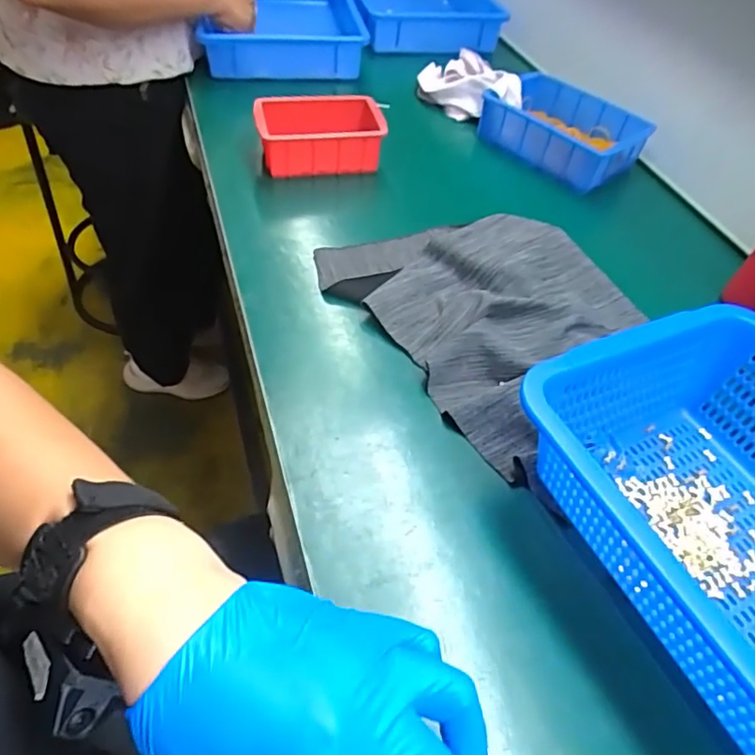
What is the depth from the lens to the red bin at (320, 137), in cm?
71.1
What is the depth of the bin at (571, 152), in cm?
77.0
